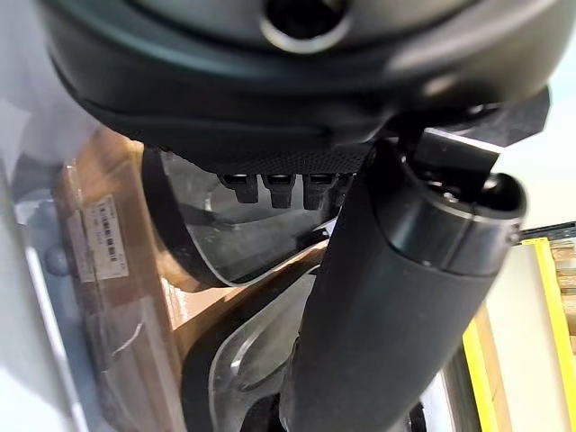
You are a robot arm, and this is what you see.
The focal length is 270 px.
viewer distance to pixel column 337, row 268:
6.6 cm
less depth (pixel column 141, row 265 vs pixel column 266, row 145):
Pixel column 266, row 145
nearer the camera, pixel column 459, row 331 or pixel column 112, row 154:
Pixel column 459, row 331
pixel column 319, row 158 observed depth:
8.4 cm
